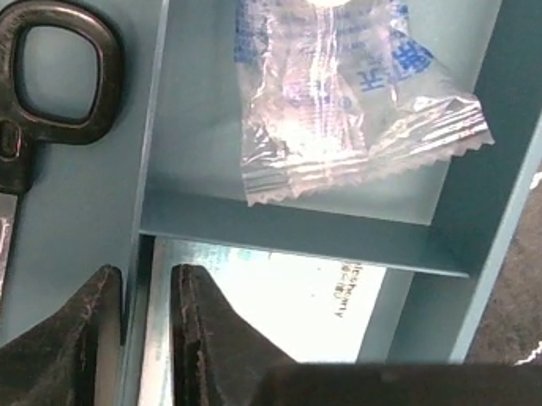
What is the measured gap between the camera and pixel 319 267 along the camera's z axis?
0.536 ft

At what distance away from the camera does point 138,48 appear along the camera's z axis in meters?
0.139

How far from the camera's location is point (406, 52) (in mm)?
130

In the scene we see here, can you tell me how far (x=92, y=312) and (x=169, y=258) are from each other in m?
0.055

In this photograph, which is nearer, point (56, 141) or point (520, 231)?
point (56, 141)

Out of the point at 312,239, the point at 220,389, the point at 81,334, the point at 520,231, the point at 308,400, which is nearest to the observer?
the point at 308,400

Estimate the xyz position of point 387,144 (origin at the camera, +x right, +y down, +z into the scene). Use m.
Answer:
(0.023, -0.012, 0.130)

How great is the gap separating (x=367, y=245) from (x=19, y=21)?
0.095 m

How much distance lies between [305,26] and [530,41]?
0.152 feet

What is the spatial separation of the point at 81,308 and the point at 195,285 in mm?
25

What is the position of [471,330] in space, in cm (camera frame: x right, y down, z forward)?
(4.6, 3.0, 15.1)

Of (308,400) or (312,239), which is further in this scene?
(312,239)

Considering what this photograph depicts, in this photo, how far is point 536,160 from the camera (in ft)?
0.442

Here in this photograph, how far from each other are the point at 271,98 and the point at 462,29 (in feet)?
0.162

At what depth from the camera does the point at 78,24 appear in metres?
0.132

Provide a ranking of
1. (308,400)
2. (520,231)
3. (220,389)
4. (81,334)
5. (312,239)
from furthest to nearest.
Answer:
(520,231) → (312,239) → (81,334) → (220,389) → (308,400)

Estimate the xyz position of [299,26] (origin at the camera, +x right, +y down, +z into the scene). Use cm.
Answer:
(0.5, -3.6, 12.8)

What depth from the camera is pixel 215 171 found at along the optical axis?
153 mm

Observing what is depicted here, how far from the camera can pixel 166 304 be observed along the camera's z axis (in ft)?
0.544

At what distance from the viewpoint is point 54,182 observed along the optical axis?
0.490ft

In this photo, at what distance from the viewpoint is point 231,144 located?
0.151m

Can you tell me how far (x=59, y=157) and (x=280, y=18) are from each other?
6.3cm
